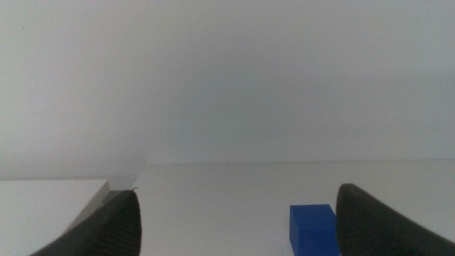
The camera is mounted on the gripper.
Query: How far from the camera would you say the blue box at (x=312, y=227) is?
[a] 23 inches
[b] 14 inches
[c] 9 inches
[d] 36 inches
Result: b
